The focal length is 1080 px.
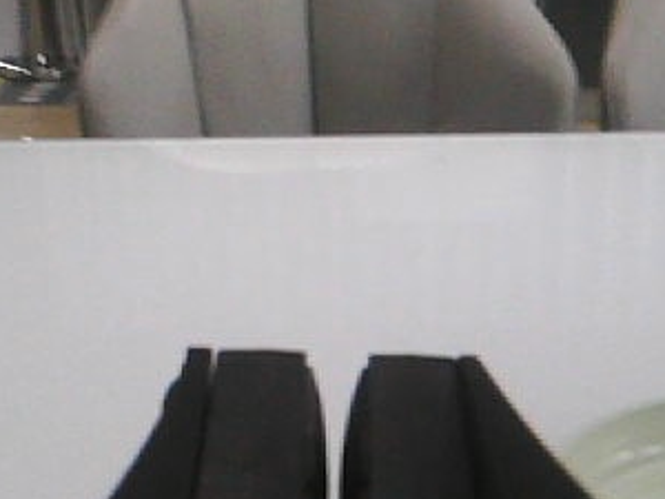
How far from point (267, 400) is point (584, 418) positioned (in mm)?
416

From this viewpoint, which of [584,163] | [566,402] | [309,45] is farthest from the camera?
[309,45]

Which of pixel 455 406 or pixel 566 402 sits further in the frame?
pixel 566 402

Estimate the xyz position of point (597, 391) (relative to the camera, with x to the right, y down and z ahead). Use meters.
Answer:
(0.125, 0.067, 0.520)

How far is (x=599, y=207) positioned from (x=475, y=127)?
391mm

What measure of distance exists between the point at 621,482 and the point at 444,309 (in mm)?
187

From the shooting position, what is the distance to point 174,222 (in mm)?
710

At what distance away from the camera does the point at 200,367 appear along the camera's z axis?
0.360 ft

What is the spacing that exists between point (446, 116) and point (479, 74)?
0.191ft

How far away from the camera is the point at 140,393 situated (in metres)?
0.521

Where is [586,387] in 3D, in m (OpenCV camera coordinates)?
(0.120, 0.065, 0.522)

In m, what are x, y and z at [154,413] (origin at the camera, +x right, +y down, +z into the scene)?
(-0.082, 0.075, 0.504)

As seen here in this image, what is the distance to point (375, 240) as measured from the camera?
685mm

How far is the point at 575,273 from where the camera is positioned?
25.12 inches

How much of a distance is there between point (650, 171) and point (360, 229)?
0.242 meters

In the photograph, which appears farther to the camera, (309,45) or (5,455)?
(309,45)

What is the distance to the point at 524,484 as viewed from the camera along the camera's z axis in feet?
0.292

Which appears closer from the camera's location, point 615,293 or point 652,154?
point 615,293

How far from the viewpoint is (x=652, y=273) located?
0.637 m

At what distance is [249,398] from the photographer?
10.4cm

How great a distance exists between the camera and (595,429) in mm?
434

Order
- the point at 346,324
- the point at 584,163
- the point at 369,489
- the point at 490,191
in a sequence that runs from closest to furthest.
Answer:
the point at 369,489, the point at 346,324, the point at 490,191, the point at 584,163

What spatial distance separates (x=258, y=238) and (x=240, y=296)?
82 millimetres
